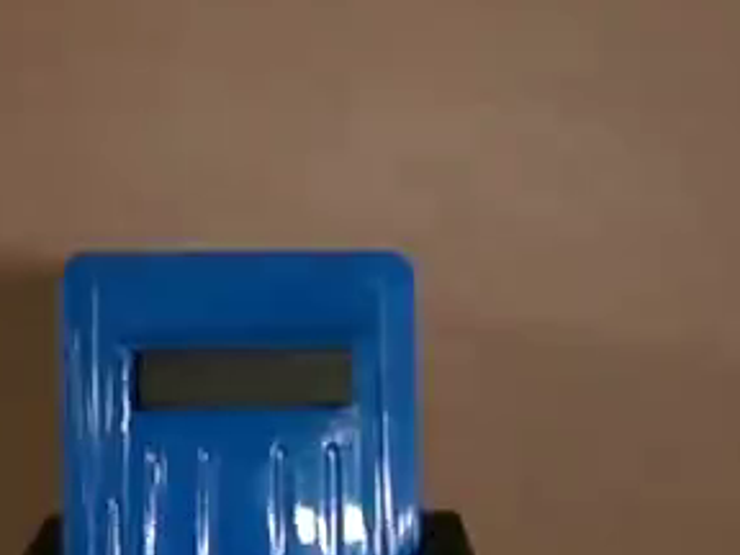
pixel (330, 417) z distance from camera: 0.13m
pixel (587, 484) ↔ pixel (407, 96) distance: 0.12m
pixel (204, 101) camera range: 0.26m
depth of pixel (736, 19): 0.29m
